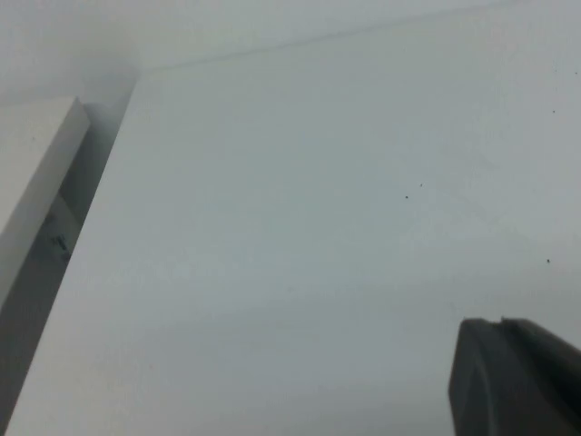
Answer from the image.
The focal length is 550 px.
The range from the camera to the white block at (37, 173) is 48.5 centimetres.
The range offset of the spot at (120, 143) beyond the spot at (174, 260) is 13.3 centimetres.
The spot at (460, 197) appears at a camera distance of 35.1 centimetres.
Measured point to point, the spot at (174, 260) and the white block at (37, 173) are 20.0 centimetres apart.
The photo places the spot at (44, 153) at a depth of 50.4 centimetres.
